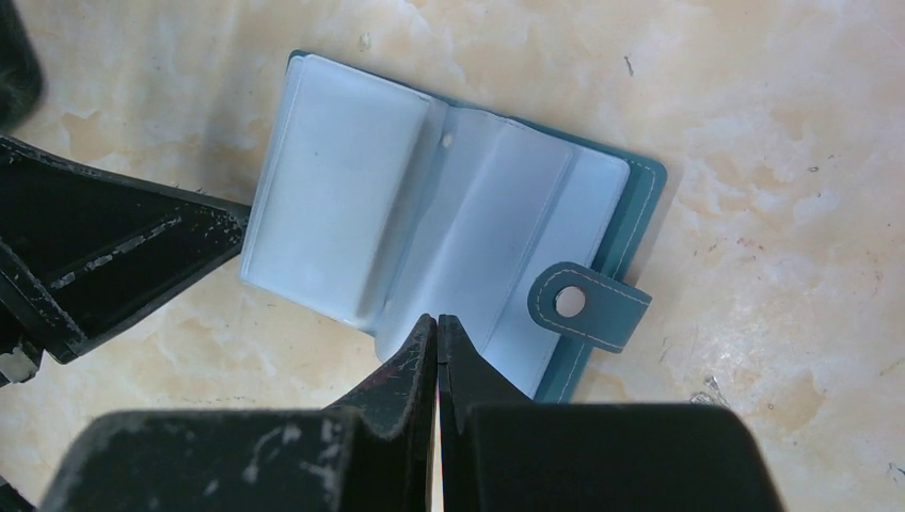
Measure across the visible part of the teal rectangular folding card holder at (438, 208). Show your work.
Real size: about 15.1 cm
Edge pixels: (261, 179), (649, 301)
Apparent size = sqrt((649 - 261)^2 + (301 - 179)^2) = 407 px
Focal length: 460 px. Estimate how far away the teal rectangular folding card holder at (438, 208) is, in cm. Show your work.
Depth = focal length * real size / apparent size = 460 * 15.1 / 407 = 17.1 cm
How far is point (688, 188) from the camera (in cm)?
15.6
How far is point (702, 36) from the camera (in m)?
0.151
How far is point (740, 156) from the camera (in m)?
0.150
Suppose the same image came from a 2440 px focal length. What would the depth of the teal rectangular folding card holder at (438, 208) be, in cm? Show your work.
Depth = focal length * real size / apparent size = 2440 * 15.1 / 407 = 90.5 cm
